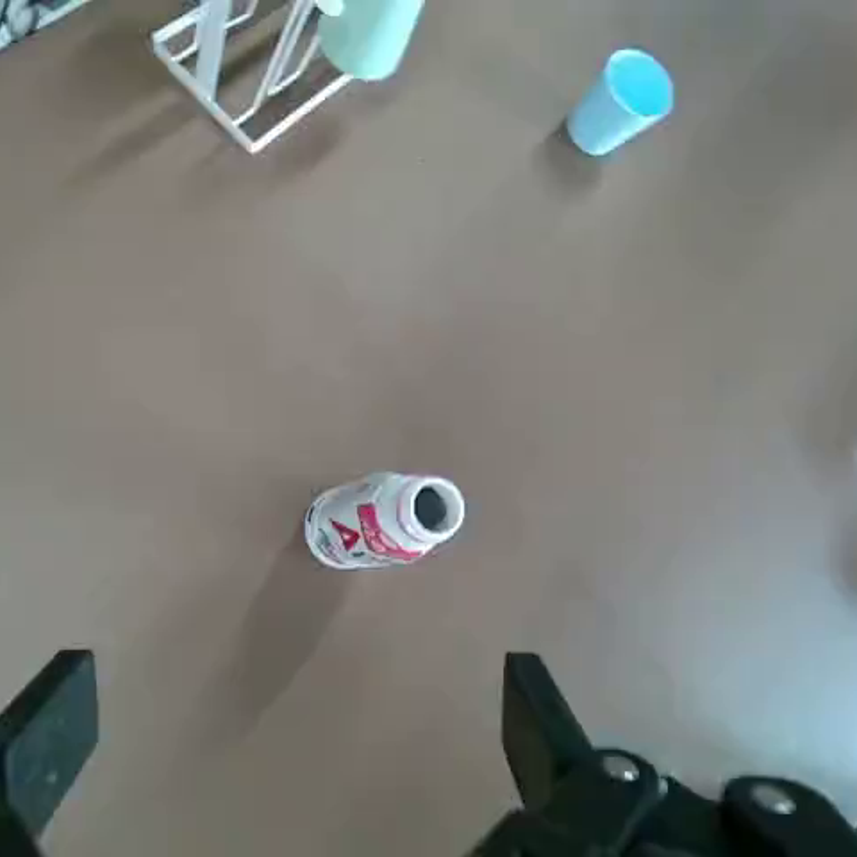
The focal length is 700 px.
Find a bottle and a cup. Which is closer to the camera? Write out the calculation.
Bottle: pixel (384, 522), depth ≈ 42.6 cm
Cup: pixel (618, 102), depth ≈ 66.8 cm
Depths: 42.6 < 66.8
Closer to the camera: bottle
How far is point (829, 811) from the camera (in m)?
0.088
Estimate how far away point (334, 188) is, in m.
0.655
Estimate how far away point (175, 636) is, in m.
0.532
